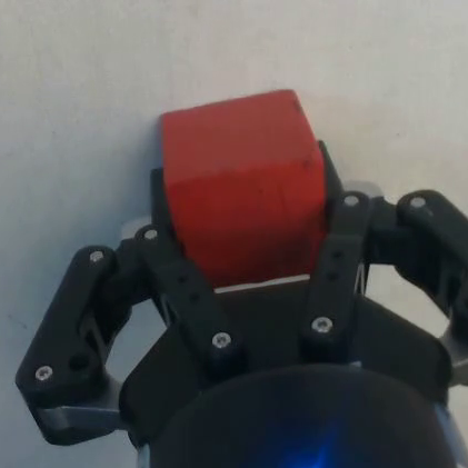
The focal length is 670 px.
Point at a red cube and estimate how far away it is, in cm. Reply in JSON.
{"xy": [238, 157], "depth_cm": 20.5}
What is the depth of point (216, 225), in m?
0.21
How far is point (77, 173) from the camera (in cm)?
26.2
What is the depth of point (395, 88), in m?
0.25
